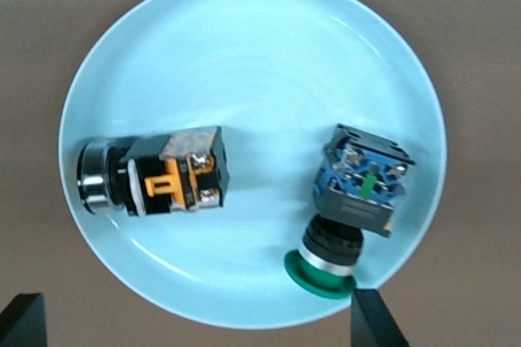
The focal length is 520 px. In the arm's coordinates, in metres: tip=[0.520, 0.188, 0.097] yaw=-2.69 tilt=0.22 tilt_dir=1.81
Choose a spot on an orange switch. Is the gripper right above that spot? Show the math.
Orange switch: at (160, 175)
Going straight down, the gripper lands at: (219, 192)
Gap right in the image ≈ -0.026 m
Gap up in the image ≈ 0.009 m
Image right, in the arm's axes = (cos(yaw), sin(yaw)) = (cos(-2.69), sin(-2.69)) = (-0.900, -0.436)
Image up, in the arm's axes = (-sin(yaw), cos(yaw)) = (0.436, -0.900)
Move = gap right * image right + gap up * image up = -0.026 * (-0.900, -0.436) + 0.009 * (0.436, -0.900) = (0.027, 0.003) m
Target = tip + move = (0.520, 0.188) + (0.027, 0.003) = (0.547, 0.191) m
Length of the move = sqrt(0.027^2 + 0.003^2) = 0.027 m
Lined up (within 0.02 m)? 0.027 >= 0.02, so no
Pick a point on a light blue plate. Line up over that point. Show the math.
Light blue plate: at (243, 52)
Going straight down, the gripper lands at: (219, 192)
Gap right in the image ≈ 0.011 m
Gap up in the image ≈ 0.058 m
Image right, in the arm's axes = (cos(yaw), sin(yaw)) = (cos(-2.69), sin(-2.69)) = (-0.900, -0.436)
Image up, in the arm's axes = (-sin(yaw), cos(yaw)) = (0.436, -0.900)
Move = gap right * image right + gap up * image up = 0.011 * (-0.900, -0.436) + 0.058 * (0.436, -0.900) = (0.015, -0.057) m
Target = tip + move = (0.520, 0.188) + (0.015, -0.057) = (0.535, 0.131) m
Length of the move = sqrt(0.015^2 + (-0.057)^2) = 0.059 m
Lined up to begin with (within 0.02 m)? 0.059 >= 0.02, so no
